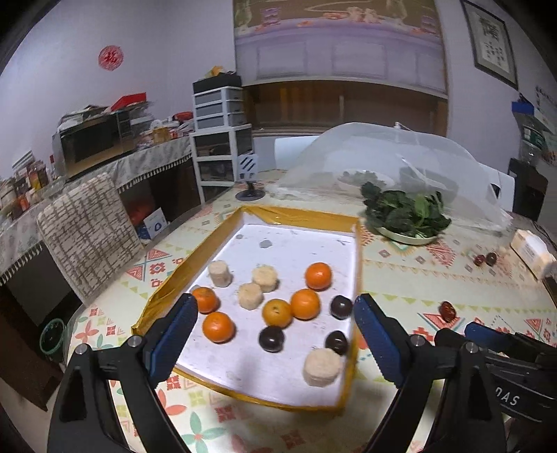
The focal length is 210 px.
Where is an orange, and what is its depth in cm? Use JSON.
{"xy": [277, 310], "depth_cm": 21.9}
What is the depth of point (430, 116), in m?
1.058
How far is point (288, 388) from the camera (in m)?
0.168
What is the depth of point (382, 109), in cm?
118.6
